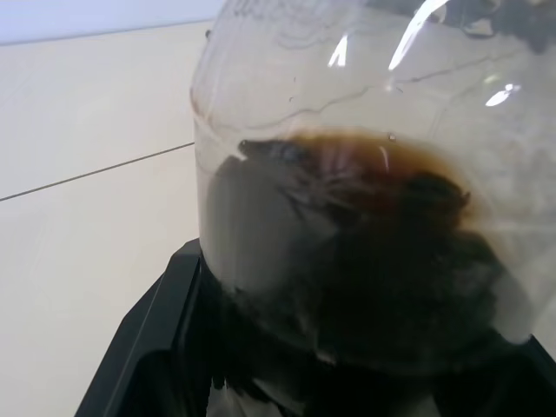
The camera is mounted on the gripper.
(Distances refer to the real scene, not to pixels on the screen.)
As the crow flies, point column 229, row 386 to point column 112, row 160 is 7.4in.
Measured from the camera, point column 229, row 386 is 2.9in away.
The distance between the lens and point column 151, row 303 is 2.6in.
Relative to the camera, point column 112, row 160 sits at a depth of 8.6in.
The actual distance between point column 120, row 326 and point column 113, row 182 is close to 6.2in.
The depth of point column 196, row 400 is 2.6in.
By my estimate, point column 154, row 319 is 2.4in from the camera.
The estimated distance from point column 151, row 303 to point column 196, row 400 is 0.8in.
